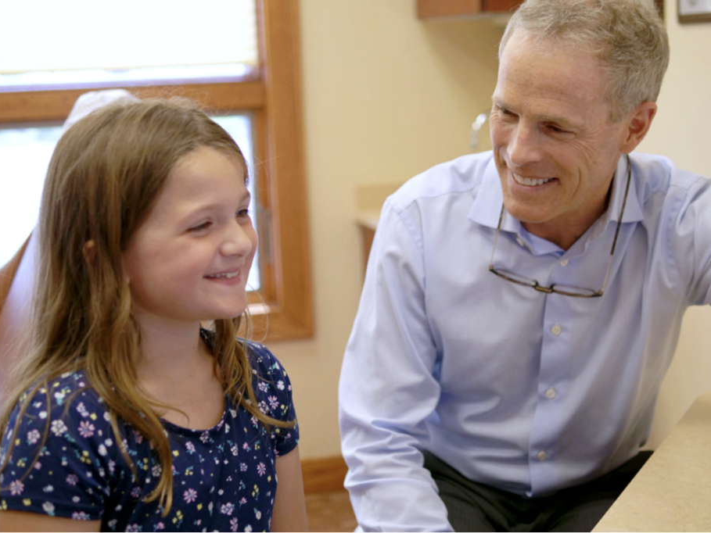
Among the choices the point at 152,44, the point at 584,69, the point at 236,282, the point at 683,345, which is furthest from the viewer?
the point at 152,44

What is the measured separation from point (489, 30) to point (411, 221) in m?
1.65

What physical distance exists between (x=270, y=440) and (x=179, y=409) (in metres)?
0.15

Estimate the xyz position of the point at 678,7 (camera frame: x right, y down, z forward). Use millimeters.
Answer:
(792, -636, 1914)

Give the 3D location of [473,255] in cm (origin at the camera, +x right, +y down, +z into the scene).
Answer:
(21, -2, 141)

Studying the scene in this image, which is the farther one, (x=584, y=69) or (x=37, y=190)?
(x=37, y=190)

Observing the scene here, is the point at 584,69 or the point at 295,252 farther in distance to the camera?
the point at 295,252

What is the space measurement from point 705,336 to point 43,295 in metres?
1.63

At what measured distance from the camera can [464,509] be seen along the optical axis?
137 cm

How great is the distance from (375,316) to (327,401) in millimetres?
1501

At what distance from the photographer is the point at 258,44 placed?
2.68 meters

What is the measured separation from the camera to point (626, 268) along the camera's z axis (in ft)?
4.63

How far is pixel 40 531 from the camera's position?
79 cm

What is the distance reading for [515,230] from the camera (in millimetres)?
1392

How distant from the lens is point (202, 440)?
90 cm

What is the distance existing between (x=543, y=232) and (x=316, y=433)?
1.64 metres

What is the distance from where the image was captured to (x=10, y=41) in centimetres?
247

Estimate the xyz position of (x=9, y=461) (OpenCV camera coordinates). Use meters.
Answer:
(-0.34, 0.19, 0.78)

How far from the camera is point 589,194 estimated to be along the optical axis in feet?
4.57

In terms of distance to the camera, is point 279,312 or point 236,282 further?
point 279,312

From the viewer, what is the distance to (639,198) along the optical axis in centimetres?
143

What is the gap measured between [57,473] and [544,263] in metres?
0.91

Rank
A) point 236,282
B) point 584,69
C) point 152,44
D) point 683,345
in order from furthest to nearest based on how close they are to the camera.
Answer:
point 152,44, point 683,345, point 584,69, point 236,282
